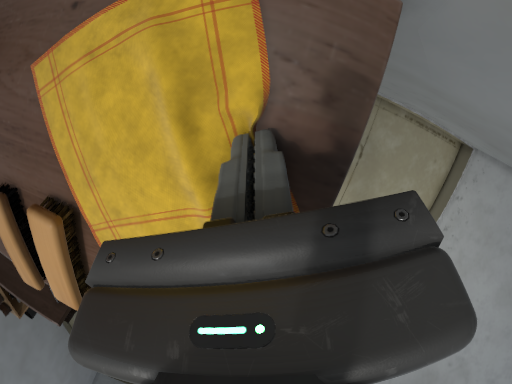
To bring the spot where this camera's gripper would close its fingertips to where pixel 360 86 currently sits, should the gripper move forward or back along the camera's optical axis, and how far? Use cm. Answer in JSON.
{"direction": "back", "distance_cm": 1.8}

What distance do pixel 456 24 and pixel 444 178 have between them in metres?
1.233

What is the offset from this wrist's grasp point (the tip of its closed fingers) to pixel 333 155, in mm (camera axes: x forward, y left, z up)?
(4, -52, -5)

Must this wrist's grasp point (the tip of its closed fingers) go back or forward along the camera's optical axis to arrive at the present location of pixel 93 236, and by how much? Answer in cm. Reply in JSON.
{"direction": "forward", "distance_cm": 5.0}

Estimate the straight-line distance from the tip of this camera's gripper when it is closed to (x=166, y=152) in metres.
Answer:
0.062

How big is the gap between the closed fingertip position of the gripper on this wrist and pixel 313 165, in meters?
0.042

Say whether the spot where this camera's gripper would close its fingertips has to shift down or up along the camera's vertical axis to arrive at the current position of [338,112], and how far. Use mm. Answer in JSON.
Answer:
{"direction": "up", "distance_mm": 21}

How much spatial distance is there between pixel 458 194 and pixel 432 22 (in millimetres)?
1167

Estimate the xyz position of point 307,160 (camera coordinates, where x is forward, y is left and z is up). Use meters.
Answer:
(0.156, -0.034, 0.021)

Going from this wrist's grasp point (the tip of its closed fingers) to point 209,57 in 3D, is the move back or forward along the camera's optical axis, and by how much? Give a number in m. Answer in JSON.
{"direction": "back", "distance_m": 0.021}

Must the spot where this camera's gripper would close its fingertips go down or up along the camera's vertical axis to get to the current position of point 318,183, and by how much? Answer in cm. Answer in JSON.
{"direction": "down", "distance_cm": 2.3}

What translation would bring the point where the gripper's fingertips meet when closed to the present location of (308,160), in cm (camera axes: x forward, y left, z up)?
(0.6, -3.5, -0.8)

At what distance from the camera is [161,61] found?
0.122 metres

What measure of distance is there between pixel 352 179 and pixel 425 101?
57.4 cm

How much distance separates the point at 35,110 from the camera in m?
0.143

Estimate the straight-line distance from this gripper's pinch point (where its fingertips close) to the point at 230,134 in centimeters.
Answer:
1.8

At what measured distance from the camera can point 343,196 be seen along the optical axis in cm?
107.4

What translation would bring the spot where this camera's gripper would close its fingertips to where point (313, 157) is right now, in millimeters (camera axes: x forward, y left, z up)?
(5, -39, -6)

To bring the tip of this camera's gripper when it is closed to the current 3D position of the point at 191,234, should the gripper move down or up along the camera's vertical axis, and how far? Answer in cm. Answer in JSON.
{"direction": "down", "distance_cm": 4.2}

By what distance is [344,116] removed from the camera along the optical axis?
0.464 feet
